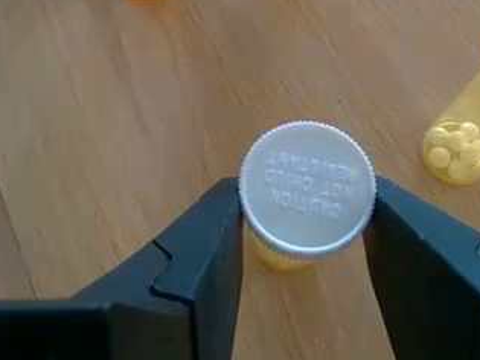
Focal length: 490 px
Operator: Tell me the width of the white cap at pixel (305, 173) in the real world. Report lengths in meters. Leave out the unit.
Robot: 0.026
